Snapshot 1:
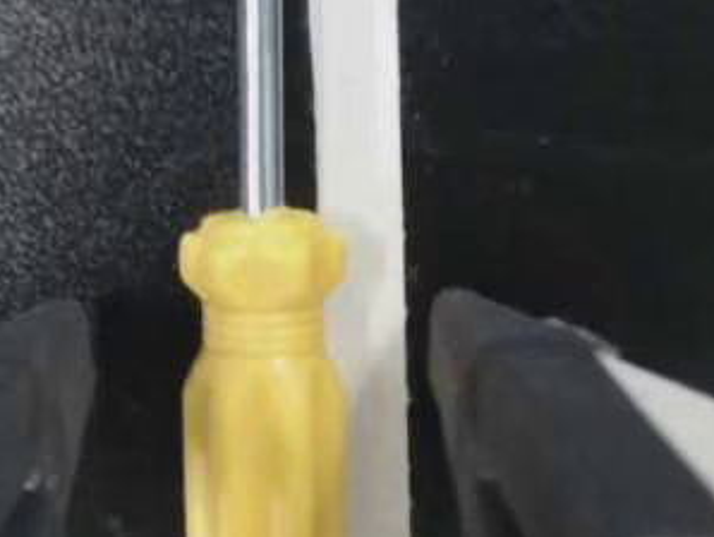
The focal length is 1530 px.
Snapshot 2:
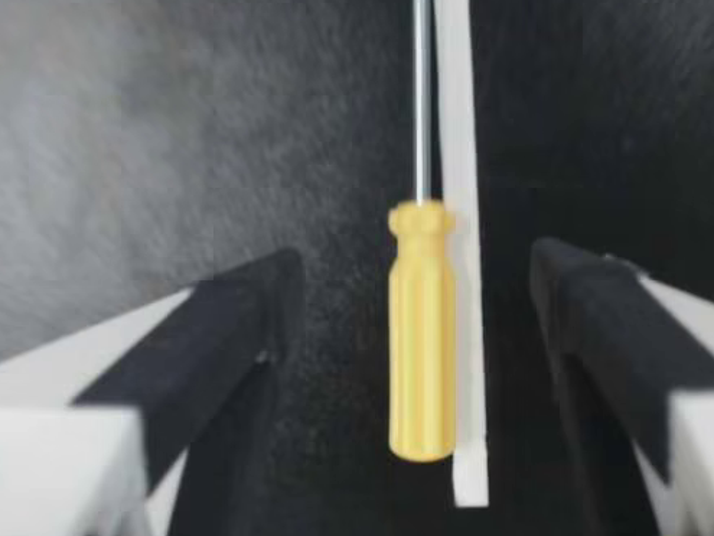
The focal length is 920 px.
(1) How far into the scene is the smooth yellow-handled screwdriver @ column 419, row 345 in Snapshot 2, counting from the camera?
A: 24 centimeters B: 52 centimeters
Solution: A
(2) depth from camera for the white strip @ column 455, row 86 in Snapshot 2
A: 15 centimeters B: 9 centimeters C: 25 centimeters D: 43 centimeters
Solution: C
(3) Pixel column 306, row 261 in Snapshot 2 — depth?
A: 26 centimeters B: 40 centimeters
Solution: A
